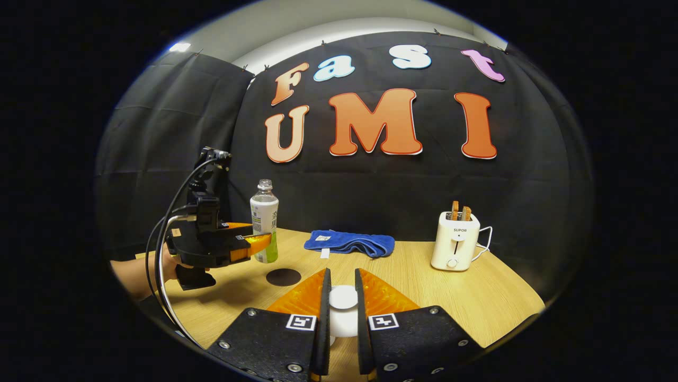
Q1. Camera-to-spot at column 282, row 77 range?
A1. Roughly 695 mm

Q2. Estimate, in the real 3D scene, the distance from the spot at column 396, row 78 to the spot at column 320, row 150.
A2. Roughly 453 mm

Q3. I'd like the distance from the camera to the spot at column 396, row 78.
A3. Roughly 457 mm

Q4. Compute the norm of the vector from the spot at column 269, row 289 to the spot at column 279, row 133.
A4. Roughly 719 mm

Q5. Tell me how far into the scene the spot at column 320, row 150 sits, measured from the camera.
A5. Roughly 644 mm

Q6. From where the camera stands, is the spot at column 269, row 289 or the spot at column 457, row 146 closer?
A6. The spot at column 269, row 289

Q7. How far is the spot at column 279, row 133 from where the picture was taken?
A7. Roughly 716 mm

